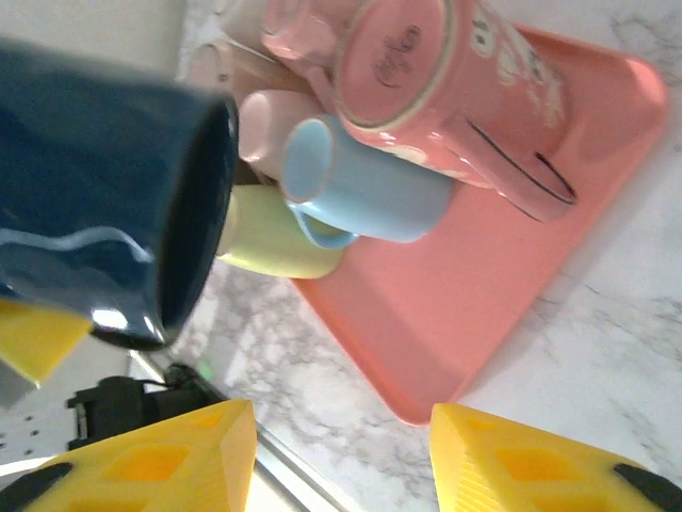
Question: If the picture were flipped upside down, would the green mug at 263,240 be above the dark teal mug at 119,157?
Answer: yes

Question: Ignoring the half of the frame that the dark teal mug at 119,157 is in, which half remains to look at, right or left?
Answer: right

